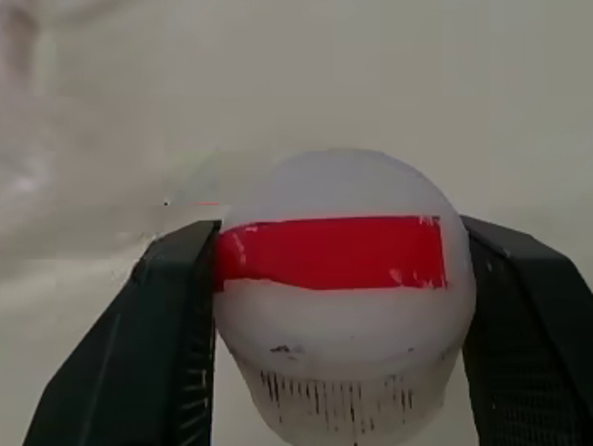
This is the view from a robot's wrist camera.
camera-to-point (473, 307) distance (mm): 82
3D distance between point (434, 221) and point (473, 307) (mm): 12
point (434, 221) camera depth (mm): 80
